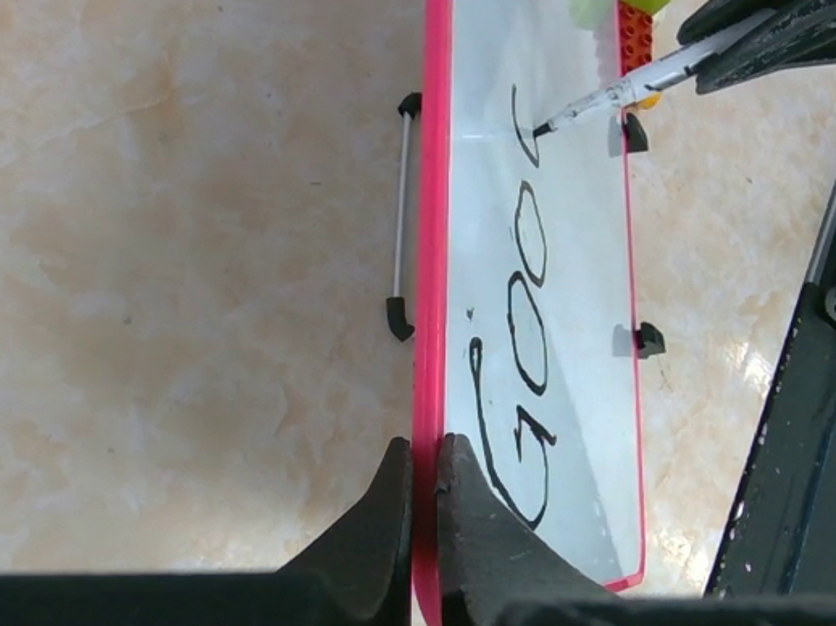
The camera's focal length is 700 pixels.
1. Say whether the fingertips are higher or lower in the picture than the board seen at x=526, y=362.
Lower
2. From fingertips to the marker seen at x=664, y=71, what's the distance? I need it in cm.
About 16 cm
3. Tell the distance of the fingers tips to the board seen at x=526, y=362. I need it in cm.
About 7 cm
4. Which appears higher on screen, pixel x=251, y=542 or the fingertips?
The fingertips
